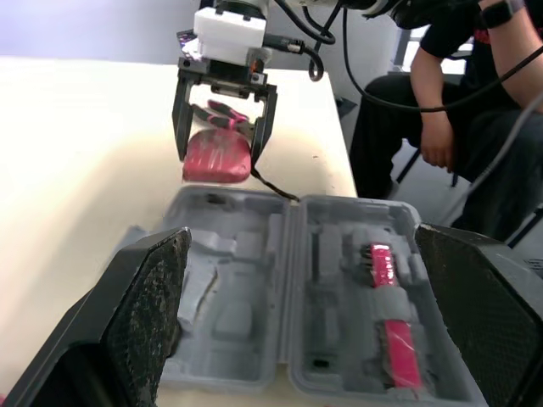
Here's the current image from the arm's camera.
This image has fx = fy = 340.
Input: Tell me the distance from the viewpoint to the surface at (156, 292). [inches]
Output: 2.9 in
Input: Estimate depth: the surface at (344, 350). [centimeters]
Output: 23.3 cm
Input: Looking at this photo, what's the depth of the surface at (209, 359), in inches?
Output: 8.9 in
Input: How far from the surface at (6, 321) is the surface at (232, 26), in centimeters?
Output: 27.4 cm
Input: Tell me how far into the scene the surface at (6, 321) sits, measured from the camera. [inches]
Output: 10.0 in
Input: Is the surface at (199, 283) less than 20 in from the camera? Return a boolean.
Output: true
